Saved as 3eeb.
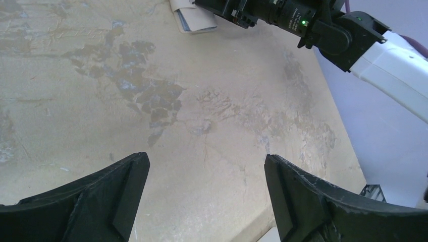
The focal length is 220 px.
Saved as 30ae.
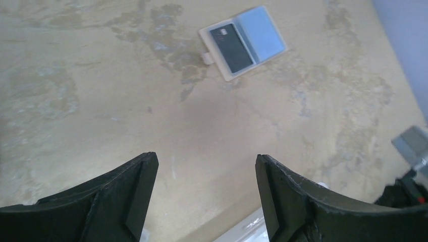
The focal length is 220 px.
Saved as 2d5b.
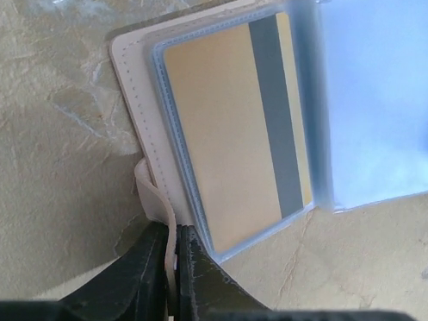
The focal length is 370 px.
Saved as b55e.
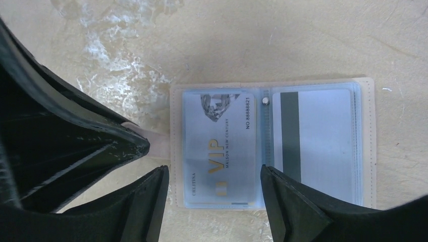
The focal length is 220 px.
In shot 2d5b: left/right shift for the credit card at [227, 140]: right 2 centimetres
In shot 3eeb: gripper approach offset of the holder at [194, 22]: 33 centimetres
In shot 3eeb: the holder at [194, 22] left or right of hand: left
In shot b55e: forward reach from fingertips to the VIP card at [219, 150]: 3 centimetres
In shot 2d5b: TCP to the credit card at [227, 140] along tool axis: 3 centimetres
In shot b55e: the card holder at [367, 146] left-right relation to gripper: right
